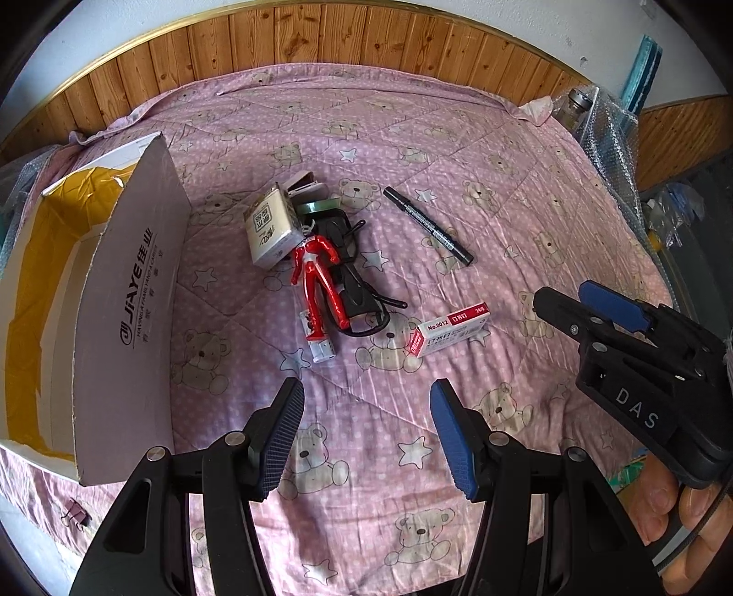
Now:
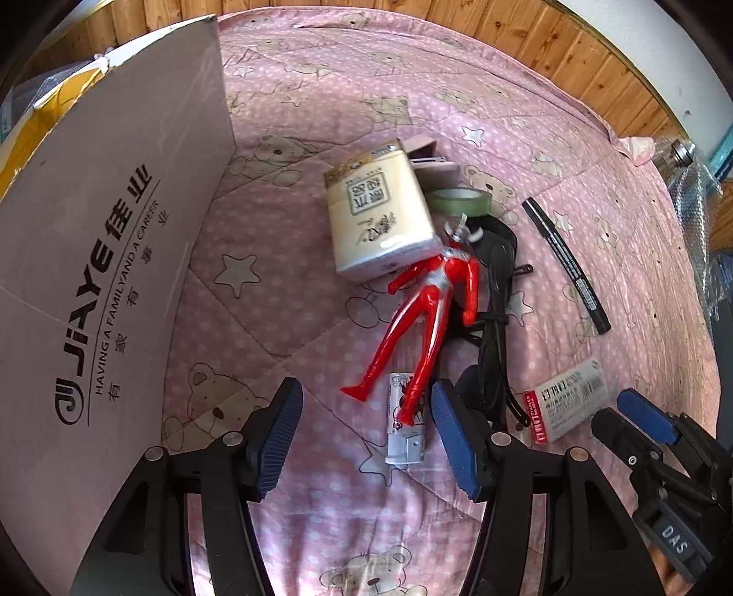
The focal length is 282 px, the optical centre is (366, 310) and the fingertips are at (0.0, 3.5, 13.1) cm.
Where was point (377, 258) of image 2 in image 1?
[268, 251]
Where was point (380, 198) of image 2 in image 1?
[267, 219]
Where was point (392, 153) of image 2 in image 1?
[273, 192]
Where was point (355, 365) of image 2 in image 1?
[271, 311]
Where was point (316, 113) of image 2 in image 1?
[238, 172]
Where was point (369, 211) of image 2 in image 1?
[263, 228]
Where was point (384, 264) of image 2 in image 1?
[274, 253]
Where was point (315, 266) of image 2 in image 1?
[245, 265]
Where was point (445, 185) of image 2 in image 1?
[318, 199]
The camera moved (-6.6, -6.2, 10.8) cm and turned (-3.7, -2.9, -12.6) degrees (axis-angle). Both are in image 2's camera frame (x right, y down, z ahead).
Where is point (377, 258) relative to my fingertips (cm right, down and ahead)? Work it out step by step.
Match in image 1: (268, 251)
Lens distortion: too large to triangulate
Depth ~ 13.6 cm
Right of the camera = (x - centre x) * depth / focal length = (377 - 366) * 13.6 / 282 = 0.5 cm
Down from the camera = (y - centre y) * depth / focal length = (258 - 310) * 13.6 / 282 = -2.5 cm
From the fingertips = (right, down, depth) - fingertips = (0.5, -2.5, 13.6) - (0.0, 3.5, 13.1) = (0.5, -6.0, 0.5) cm
Between the fingers? no
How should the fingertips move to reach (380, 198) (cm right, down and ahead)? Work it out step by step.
Match in image 1: (267, 219)
Lens distortion: too large to triangulate
Depth ~ 13.8 cm
Right of the camera ~ 0.7 cm
Down from the camera ~ -5.8 cm
From the fingertips = (right, down, depth) - fingertips = (0.7, -5.8, 13.8) - (0.0, 3.5, 13.1) = (0.7, -9.3, 0.7) cm
Between the fingers? no
